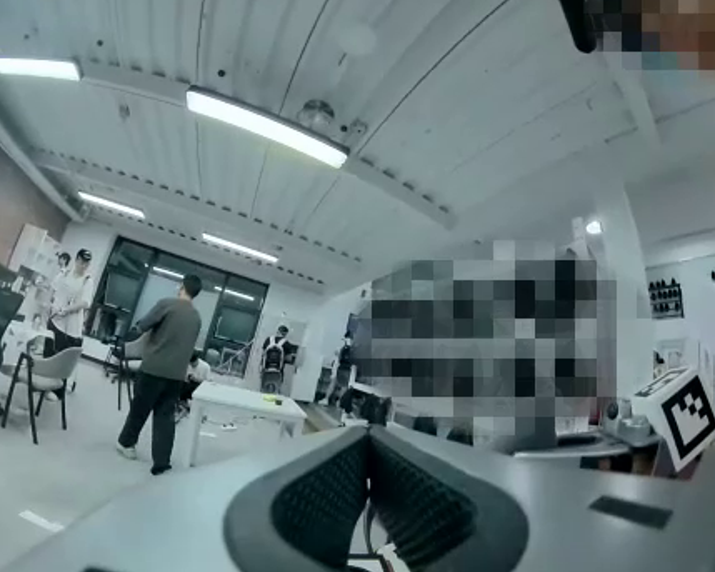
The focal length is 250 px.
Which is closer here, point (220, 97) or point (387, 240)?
point (220, 97)

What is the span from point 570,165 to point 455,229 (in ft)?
4.395

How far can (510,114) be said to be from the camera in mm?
1398

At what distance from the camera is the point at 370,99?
1573mm

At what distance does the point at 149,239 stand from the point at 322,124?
15.356 feet

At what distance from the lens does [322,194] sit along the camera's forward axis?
2.736m

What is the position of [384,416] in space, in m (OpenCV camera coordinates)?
(0.191, 0.934, 1.658)

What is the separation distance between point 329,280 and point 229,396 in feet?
11.898

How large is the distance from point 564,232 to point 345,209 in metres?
2.512

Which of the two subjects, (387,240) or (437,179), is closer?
(437,179)

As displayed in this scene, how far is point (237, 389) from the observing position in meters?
1.943

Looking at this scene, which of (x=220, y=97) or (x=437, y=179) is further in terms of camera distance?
(x=437, y=179)

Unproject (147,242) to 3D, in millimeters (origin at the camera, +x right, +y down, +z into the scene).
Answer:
(-4072, -904, 4072)

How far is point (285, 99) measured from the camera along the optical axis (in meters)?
1.653

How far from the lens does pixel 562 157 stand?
1.542m

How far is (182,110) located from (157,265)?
3.481 metres

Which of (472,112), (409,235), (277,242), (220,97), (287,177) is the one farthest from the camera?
(277,242)

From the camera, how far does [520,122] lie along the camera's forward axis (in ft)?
4.680

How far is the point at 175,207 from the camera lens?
10.264 ft

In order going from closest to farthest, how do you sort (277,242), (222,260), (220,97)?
(220,97) < (277,242) < (222,260)

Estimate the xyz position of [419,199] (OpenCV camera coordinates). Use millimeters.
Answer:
(603, -860, 2388)

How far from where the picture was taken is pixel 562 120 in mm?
1282

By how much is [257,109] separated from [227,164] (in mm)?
1312
